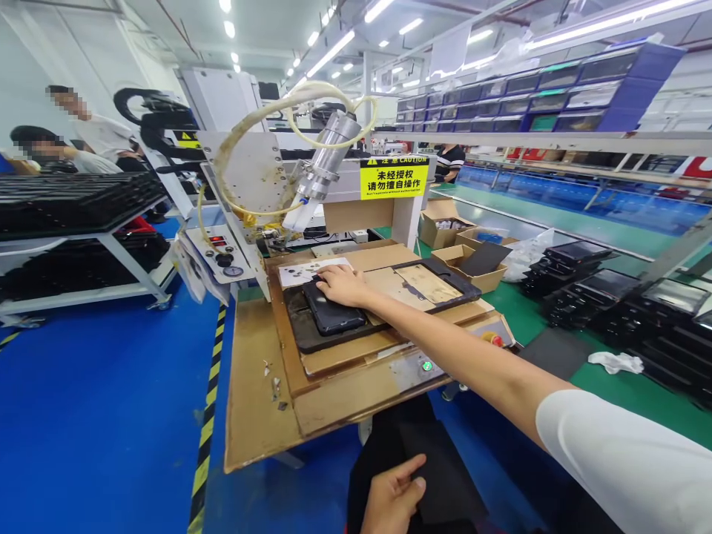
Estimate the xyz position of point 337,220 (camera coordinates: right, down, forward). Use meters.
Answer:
(-0.057, -0.203, 0.771)

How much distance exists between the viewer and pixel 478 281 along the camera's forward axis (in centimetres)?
63.6

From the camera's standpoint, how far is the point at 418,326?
0.34m

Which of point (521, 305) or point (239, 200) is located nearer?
point (239, 200)

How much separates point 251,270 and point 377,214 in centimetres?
45.4

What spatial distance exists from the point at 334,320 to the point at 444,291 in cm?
26.3

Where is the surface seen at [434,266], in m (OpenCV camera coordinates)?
(0.205, -0.001, 0.590)

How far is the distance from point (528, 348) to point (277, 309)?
0.62m

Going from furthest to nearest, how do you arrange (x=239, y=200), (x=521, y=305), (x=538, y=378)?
(x=521, y=305)
(x=239, y=200)
(x=538, y=378)

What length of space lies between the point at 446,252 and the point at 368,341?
500 mm

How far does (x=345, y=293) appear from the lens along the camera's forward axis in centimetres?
42.9

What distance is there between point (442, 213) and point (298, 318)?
0.88 metres

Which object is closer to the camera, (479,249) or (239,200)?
(239,200)

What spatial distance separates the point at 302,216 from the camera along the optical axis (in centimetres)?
43.9

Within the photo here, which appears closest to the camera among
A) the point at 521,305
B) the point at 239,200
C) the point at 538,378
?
the point at 538,378

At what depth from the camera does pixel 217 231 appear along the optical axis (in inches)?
21.92

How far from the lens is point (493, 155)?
22.424 ft

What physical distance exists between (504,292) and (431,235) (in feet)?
1.36

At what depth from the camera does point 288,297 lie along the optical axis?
1.653 ft

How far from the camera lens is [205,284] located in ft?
2.05

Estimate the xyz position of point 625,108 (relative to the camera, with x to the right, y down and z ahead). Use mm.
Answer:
(763, -592, 571)

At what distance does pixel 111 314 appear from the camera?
1.78 metres
